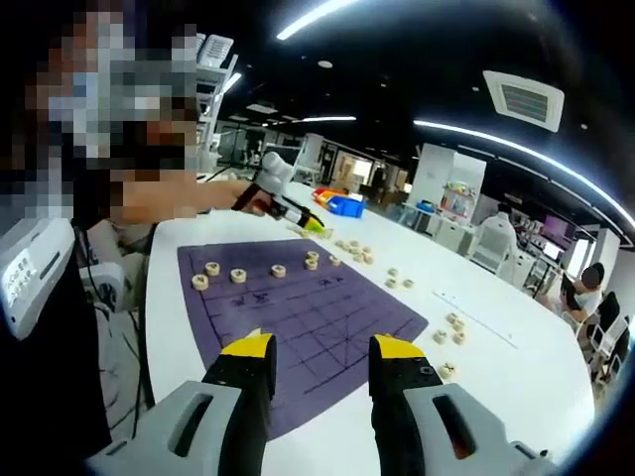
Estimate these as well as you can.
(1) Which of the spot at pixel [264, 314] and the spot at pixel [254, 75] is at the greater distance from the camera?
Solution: The spot at pixel [254, 75]
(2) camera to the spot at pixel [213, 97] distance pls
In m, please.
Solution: About 1.596 m
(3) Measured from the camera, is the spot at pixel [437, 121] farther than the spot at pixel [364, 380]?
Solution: Yes
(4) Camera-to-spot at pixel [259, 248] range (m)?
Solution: About 0.470 m
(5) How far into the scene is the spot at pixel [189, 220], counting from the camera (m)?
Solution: About 0.504 m
